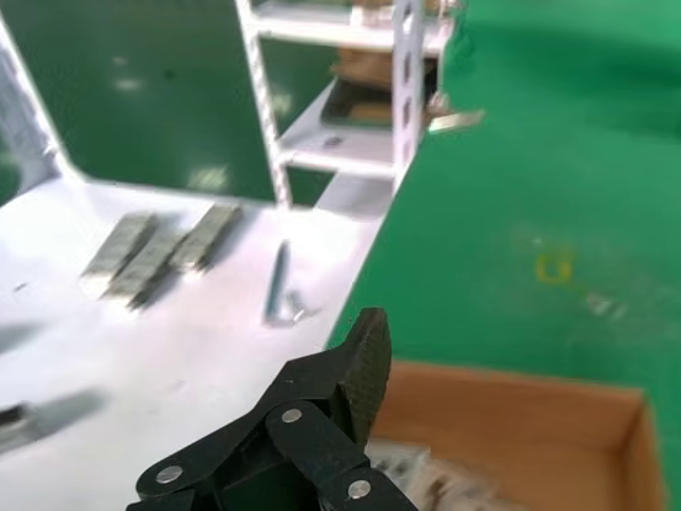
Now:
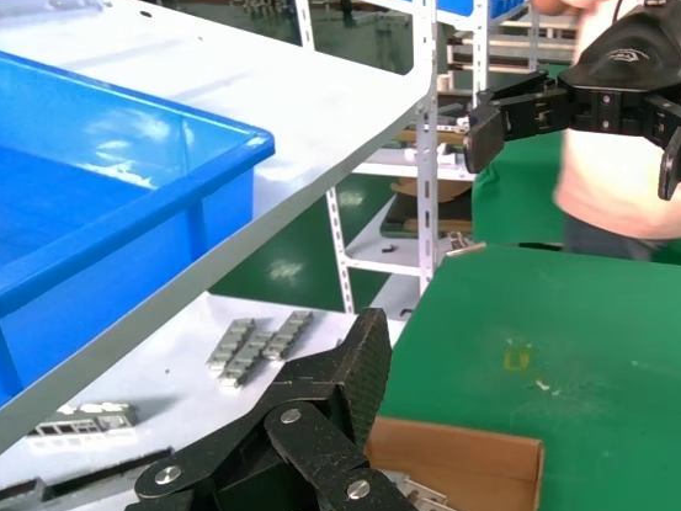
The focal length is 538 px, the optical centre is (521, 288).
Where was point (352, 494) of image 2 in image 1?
on the gripper
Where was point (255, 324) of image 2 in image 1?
[157, 220]
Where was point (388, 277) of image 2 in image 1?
[335, 173]
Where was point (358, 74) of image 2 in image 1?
out of view
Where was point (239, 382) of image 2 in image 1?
[136, 301]
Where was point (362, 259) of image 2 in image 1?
[301, 150]
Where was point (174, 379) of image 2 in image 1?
[35, 298]
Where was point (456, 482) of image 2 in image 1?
[502, 456]
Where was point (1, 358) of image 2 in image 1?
out of view
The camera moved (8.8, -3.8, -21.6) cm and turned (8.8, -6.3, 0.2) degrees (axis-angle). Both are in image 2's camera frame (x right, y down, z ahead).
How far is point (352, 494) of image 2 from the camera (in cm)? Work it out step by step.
Match in image 1: it moves with the camera, so can't triangulate
Estimated depth ~ 8.6 cm
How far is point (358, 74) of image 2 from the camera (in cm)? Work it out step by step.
Match in image 1: out of view, so can't triangulate
Estimated depth ~ 69.0 cm
